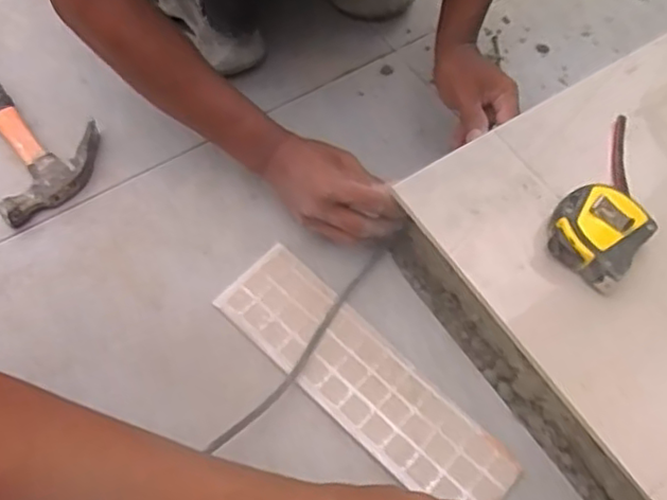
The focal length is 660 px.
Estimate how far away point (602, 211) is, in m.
0.552
